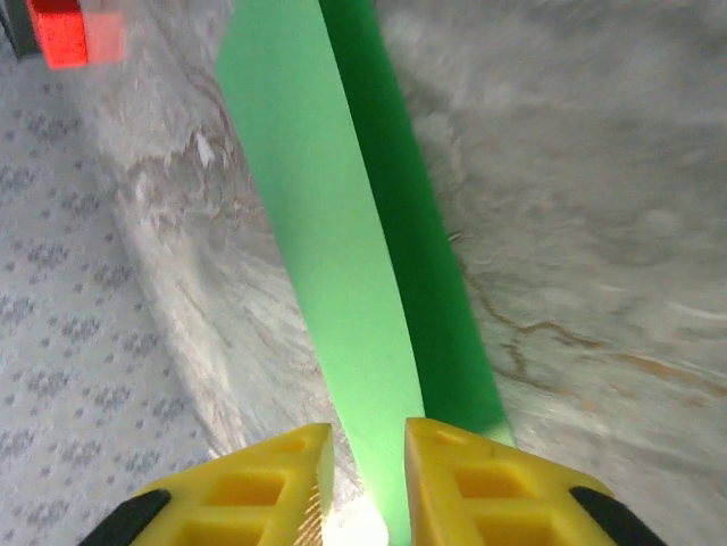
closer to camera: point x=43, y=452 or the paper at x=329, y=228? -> the paper at x=329, y=228
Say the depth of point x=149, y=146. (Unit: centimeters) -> approx. 32.3 centimeters
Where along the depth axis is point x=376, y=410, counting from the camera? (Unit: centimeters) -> approx. 17.1 centimeters
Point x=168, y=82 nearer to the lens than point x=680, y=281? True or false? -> false
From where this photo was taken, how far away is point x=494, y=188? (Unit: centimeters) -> approx. 9.5 centimeters
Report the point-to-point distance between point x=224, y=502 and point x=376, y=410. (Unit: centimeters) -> approx. 10.5 centimeters
